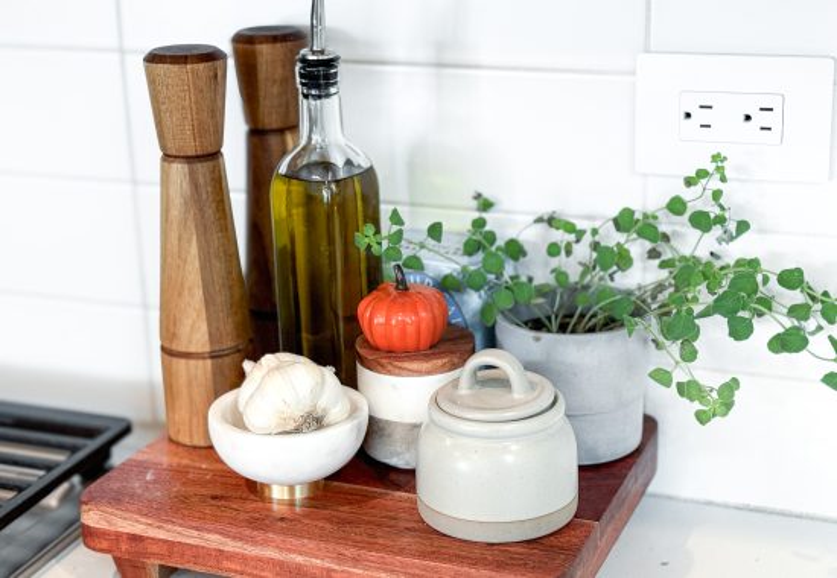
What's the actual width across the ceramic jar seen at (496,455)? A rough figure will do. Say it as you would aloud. Nine centimetres.
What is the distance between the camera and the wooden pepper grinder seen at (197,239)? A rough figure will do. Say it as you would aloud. One hundred twenty-three centimetres.
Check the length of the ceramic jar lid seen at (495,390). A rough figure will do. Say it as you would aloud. Six centimetres.
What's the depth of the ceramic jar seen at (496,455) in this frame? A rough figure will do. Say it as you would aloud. One hundred twelve centimetres.
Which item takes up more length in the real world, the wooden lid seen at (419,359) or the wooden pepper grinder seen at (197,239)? The wooden pepper grinder.
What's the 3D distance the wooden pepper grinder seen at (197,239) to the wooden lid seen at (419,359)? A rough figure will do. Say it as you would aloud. Fifteen centimetres.
